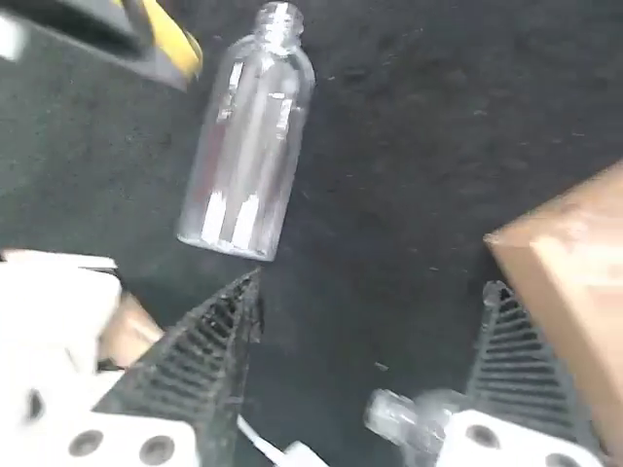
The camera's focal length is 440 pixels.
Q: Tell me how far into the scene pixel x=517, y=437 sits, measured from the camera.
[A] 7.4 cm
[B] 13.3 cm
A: [A] 7.4 cm
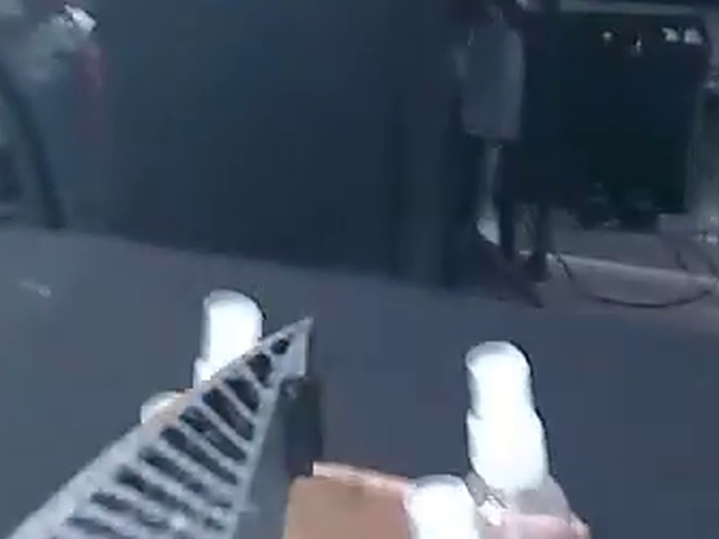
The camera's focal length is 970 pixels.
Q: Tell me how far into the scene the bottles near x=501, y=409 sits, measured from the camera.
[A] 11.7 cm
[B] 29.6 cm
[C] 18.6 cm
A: [B] 29.6 cm
